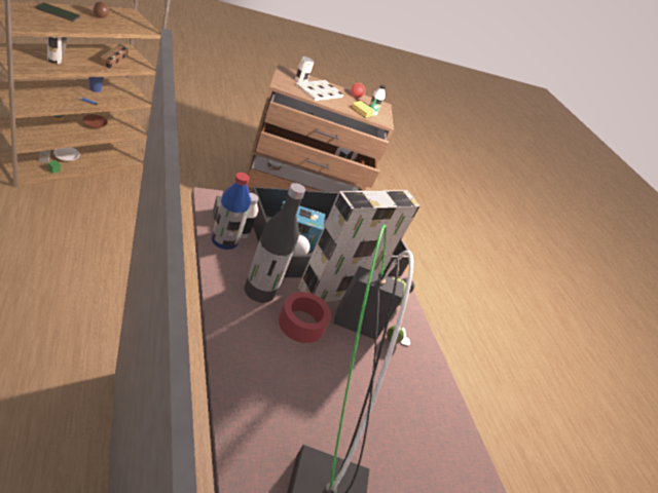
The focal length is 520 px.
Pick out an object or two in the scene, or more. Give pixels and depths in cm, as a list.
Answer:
- box [357,238]: 113.4 cm
- bottle [231,214]: 120.8 cm

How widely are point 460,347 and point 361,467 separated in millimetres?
1823

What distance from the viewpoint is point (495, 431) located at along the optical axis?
2309mm

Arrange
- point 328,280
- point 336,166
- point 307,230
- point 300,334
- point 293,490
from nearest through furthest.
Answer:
1. point 293,490
2. point 300,334
3. point 328,280
4. point 307,230
5. point 336,166

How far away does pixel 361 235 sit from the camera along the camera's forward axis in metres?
1.133

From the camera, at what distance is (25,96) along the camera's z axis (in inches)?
91.85

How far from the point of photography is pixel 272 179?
2.765 m

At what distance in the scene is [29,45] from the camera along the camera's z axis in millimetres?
2308

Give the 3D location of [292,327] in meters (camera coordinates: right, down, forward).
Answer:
(-0.078, 0.172, 1.122)

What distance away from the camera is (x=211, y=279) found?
1.190 meters

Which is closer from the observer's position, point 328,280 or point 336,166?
point 328,280

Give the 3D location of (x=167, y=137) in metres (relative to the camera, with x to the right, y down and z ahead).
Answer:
(-0.257, -0.174, 0.832)

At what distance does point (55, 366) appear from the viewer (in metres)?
1.861

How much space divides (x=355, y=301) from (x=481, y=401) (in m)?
1.532

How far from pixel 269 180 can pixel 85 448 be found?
1.545 metres

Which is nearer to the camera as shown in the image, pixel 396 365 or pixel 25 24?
pixel 396 365

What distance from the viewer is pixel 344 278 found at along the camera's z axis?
4.019 ft

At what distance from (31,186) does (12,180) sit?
0.081 m
